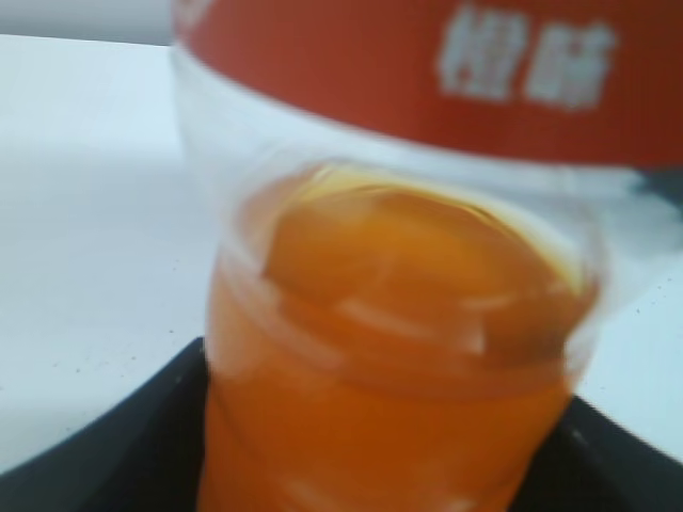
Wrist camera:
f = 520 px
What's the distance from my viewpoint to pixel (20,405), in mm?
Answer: 154 millimeters
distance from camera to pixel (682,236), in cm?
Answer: 23.3 centimeters
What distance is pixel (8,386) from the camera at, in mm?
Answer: 158 millimeters
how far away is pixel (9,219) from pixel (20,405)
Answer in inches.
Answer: 3.8 inches
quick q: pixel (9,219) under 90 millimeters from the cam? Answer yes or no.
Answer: no
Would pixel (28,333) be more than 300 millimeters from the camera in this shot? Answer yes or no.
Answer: no
